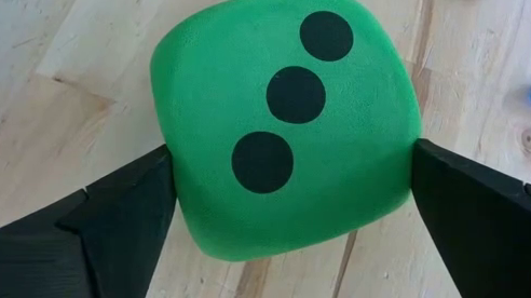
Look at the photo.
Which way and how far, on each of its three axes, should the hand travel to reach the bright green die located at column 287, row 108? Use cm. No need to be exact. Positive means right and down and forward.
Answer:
(+0, -2, +0)
